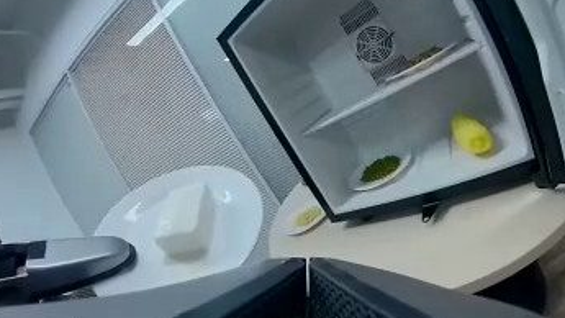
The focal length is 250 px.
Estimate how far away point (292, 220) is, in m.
0.684
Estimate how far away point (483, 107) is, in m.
0.431
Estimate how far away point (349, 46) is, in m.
0.535
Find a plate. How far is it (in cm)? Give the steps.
Position in the image: (357, 186)
Edges: (350, 185), (411, 155)
Size in the image = sqrt((411 - 350)**2 + (185 - 155)**2) = 68 px
Real size ~ 14.1 cm
Depth = focal length * real size / size in the image = 250 * 14.1 / 68 = 51.8 cm
